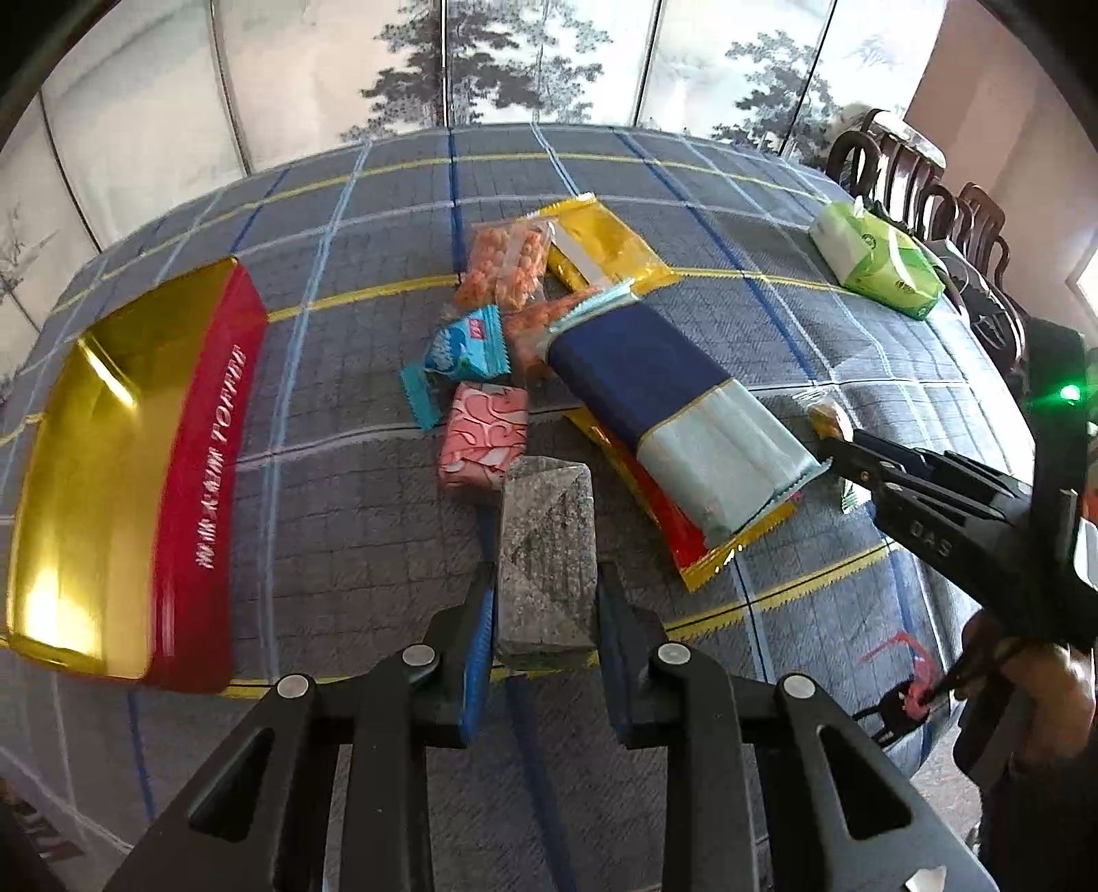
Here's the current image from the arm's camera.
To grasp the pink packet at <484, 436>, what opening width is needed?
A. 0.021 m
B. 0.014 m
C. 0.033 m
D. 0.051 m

C

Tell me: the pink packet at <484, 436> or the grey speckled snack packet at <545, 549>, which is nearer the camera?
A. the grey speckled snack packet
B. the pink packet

A

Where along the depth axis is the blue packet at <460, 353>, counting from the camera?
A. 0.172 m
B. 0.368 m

A

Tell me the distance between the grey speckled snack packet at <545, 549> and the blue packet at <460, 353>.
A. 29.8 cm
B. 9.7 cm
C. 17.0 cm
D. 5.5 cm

B

